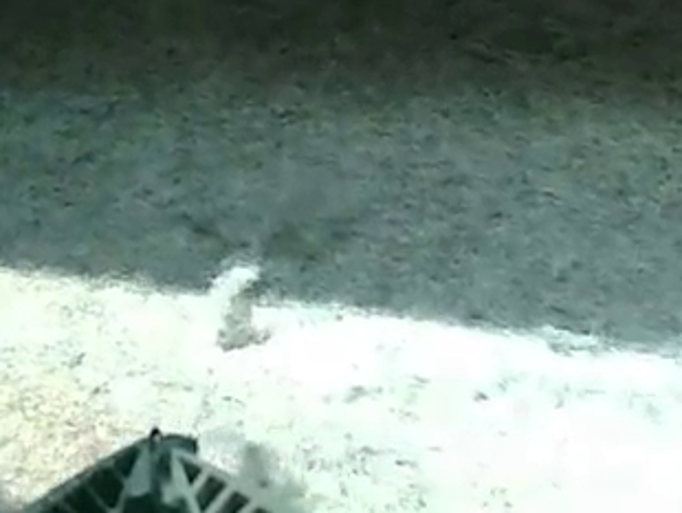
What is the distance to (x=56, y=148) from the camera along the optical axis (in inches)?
12.89

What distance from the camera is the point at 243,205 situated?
309 mm

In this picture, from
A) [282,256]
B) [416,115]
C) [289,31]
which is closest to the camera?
[282,256]

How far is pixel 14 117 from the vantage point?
33.9cm

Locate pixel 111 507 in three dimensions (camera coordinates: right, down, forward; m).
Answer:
(-0.027, 0.030, 0.114)

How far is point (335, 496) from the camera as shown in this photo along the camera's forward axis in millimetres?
234

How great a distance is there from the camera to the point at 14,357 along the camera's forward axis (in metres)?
0.260

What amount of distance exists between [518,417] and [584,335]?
0.114 feet

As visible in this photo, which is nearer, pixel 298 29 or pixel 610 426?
pixel 610 426

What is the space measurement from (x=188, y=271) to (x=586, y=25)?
0.191 meters

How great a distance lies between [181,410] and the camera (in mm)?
250

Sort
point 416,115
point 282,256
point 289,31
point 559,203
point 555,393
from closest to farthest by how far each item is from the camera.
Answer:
point 555,393, point 282,256, point 559,203, point 416,115, point 289,31

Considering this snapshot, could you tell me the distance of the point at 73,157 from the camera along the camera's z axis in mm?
324

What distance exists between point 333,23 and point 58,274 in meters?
0.160

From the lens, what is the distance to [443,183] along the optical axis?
32.0 centimetres

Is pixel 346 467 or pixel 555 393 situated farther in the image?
pixel 555 393

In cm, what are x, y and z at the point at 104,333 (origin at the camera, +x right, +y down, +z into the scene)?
(-6.5, 2.1, 26.8)

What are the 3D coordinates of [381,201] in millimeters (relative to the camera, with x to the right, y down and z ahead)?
(12, -17, 313)

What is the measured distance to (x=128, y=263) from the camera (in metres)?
0.288

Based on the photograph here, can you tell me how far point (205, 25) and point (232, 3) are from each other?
0.018 meters

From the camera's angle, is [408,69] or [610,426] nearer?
[610,426]

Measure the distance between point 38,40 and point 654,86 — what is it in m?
0.222

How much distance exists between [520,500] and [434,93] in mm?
164
